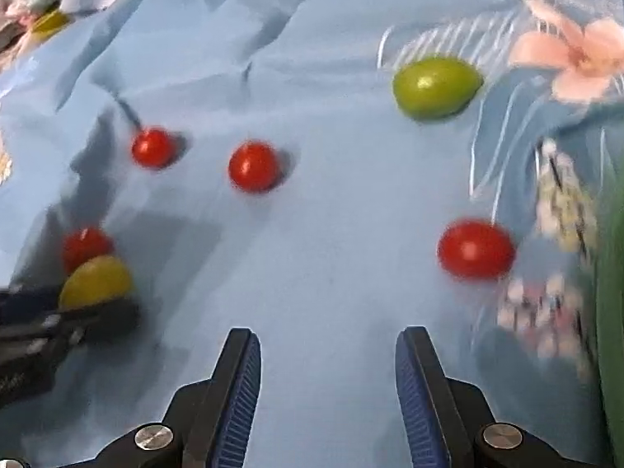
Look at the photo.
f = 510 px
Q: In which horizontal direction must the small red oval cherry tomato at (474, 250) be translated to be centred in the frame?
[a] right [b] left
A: b
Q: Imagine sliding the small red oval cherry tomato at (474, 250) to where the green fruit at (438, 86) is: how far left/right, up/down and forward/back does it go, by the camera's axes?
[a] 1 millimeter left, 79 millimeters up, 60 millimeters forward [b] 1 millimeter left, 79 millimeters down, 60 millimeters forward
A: a
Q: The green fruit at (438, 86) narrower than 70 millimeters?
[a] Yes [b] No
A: a
